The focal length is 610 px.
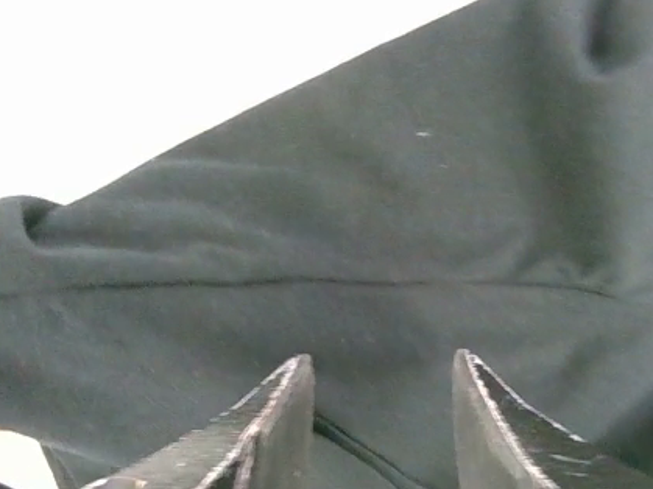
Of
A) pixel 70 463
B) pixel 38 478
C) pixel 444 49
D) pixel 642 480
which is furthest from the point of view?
pixel 38 478

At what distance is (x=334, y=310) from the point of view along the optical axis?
0.164m

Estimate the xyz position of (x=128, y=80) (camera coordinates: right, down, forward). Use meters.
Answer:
(-0.058, -0.048, 0.192)

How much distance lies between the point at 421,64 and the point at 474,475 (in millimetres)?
112

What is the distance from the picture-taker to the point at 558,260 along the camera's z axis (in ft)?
0.534

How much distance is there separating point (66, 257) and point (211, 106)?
0.217 ft

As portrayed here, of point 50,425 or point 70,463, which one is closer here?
point 50,425

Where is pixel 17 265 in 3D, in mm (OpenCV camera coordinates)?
(-71, 5, 148)

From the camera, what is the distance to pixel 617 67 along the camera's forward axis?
0.151 m

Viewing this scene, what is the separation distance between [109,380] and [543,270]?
12.2 cm

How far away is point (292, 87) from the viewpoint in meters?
0.180

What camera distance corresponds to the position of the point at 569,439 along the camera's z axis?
3.46 inches

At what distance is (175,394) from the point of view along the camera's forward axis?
6.86 inches

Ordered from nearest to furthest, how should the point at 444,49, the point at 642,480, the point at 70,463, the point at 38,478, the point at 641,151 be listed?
the point at 642,480 < the point at 641,151 < the point at 444,49 < the point at 70,463 < the point at 38,478

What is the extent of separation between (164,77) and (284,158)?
0.047 meters

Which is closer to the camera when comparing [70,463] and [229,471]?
[229,471]

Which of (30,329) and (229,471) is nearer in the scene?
(229,471)

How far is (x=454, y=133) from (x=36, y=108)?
4.96 inches

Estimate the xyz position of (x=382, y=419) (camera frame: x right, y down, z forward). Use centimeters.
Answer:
(1.7, 5.1, 17.5)

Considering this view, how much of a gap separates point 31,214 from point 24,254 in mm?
16

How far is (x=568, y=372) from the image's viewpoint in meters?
0.169

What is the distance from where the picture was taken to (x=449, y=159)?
0.554 feet

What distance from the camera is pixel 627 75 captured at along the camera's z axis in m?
0.148
